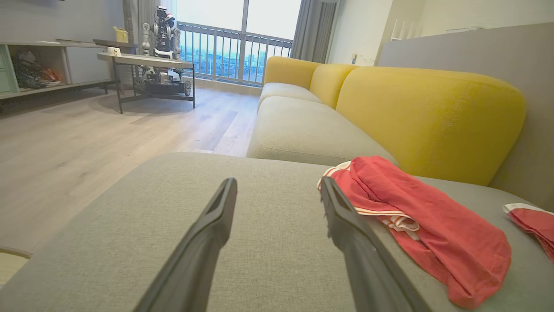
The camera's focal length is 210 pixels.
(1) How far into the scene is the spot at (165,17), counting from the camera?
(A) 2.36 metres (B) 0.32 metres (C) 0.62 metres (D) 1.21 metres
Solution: (A)
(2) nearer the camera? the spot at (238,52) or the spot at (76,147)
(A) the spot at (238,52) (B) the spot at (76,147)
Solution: (B)
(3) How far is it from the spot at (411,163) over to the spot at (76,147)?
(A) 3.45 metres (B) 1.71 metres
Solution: (B)
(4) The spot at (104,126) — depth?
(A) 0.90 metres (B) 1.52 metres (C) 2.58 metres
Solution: (B)
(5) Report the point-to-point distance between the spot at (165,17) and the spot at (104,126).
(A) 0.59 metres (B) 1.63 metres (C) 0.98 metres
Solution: (B)
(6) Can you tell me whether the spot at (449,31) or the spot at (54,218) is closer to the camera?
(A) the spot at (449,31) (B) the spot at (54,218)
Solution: (B)
